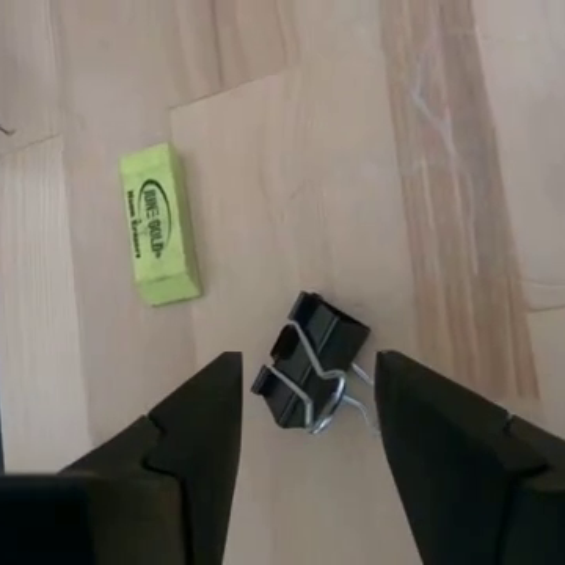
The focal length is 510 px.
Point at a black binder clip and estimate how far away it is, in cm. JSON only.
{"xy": [308, 361], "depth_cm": 13.5}
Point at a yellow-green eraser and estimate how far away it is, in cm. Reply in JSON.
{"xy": [159, 223], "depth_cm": 15.8}
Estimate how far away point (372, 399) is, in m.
0.136
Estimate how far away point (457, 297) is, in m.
0.128
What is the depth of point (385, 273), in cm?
13.6
